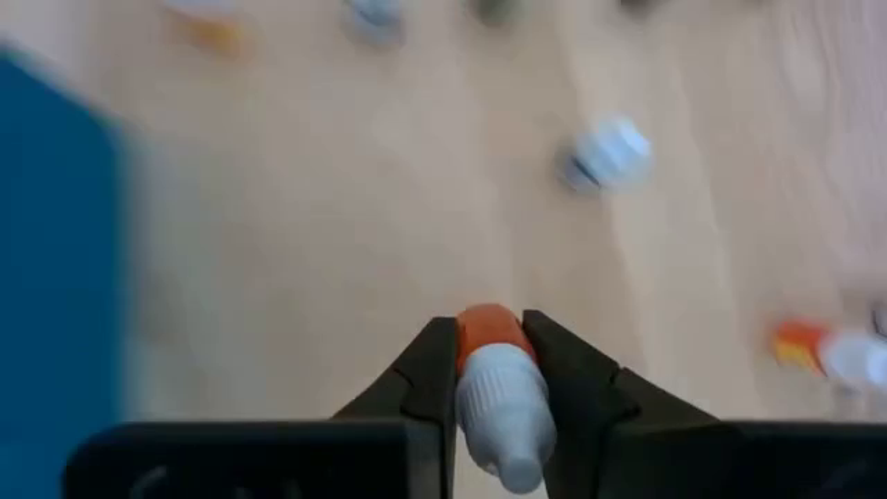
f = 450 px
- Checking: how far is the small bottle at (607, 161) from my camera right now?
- 16.3 cm.
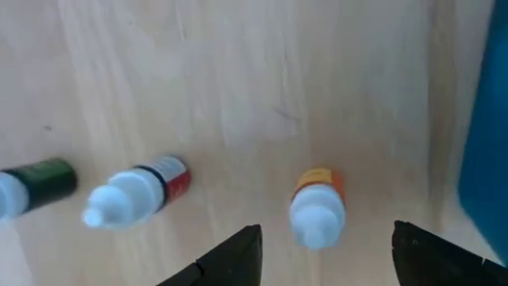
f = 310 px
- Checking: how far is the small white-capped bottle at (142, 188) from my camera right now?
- 10.1 cm.
